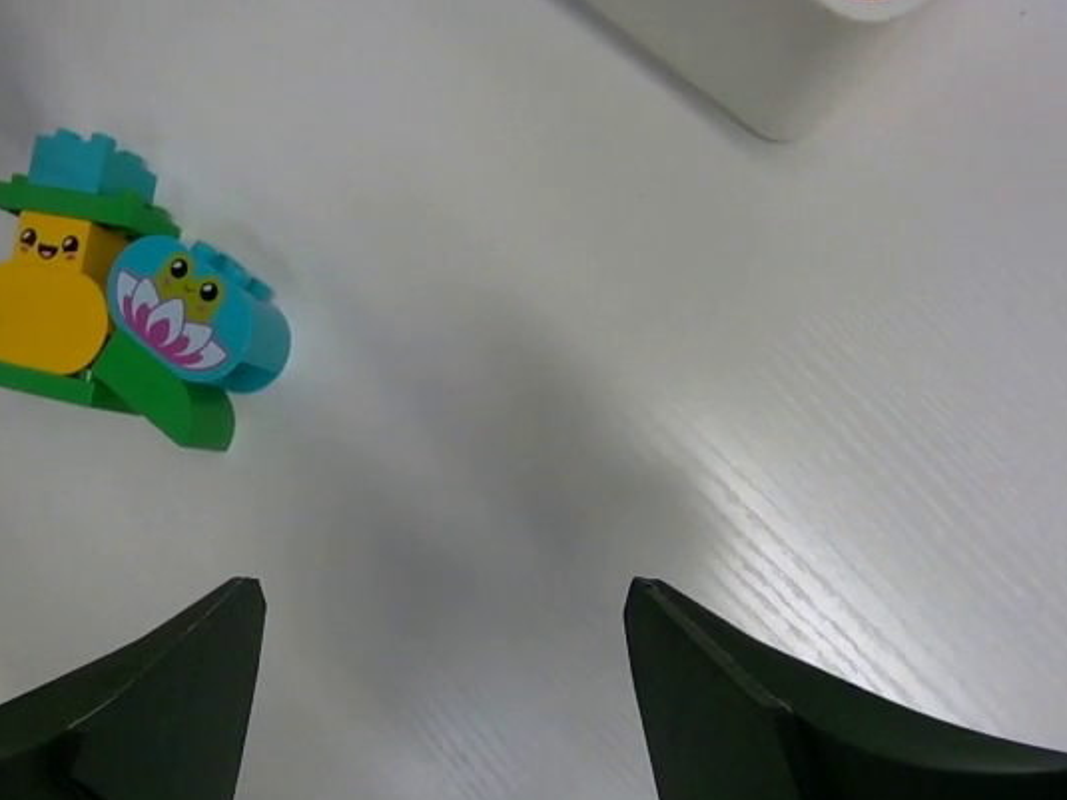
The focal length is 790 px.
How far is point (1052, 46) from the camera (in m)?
0.239
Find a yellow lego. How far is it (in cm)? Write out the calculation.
Location: (36, 306)
Edge pixels: (29, 368), (59, 217)
Size in pixels = sqrt((59 - 29)**2 + (368 - 217)**2) = 154 px
True size ~ 5.7 cm
Distance from the camera = focal length * true size / size in pixels = 790 * 5.7 / 154 = 29.2 cm
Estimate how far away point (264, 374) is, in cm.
29.2
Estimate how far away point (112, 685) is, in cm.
9.3
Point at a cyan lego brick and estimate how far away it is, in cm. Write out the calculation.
Location: (76, 164)
Edge pixels: (90, 193), (100, 134)
Size in pixels = sqrt((100 - 90)**2 + (193 - 134)**2) = 60 px
True size ~ 2.3 cm
Distance from the camera = focal length * true size / size in pixels = 790 * 2.3 / 60 = 30.3 cm
